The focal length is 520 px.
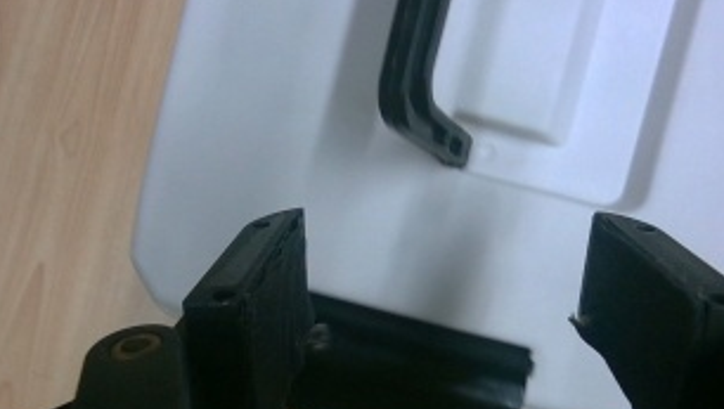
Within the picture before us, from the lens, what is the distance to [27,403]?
0.310m

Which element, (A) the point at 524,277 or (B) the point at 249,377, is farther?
(A) the point at 524,277

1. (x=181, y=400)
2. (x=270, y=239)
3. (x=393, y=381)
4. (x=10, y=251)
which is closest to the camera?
(x=181, y=400)

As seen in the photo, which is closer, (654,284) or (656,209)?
(654,284)

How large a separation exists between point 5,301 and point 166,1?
0.198m

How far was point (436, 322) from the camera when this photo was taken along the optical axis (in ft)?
0.469

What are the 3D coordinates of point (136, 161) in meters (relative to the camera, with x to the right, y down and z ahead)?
(-0.129, -0.024, 0.305)

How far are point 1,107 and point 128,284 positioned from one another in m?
0.125

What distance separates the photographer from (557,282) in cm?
14.1

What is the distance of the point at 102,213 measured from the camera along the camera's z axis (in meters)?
0.307

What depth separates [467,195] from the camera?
14.3 centimetres

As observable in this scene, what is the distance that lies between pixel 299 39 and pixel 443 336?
0.093m

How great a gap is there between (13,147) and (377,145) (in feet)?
0.869

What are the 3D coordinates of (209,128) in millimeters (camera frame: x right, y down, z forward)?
(-42, -21, 149)

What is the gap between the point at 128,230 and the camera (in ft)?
1.001

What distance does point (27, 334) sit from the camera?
0.311 metres

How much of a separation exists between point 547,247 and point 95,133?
26.9 centimetres

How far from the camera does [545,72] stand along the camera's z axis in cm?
14.4

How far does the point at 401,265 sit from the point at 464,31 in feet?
0.225

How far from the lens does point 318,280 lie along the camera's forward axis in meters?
0.146

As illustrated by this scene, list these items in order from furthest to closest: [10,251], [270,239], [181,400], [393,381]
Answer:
[10,251] → [393,381] → [270,239] → [181,400]

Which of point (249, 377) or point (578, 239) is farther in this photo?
point (578, 239)

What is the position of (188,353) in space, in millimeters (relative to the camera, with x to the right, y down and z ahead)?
(-23, 20, 70)
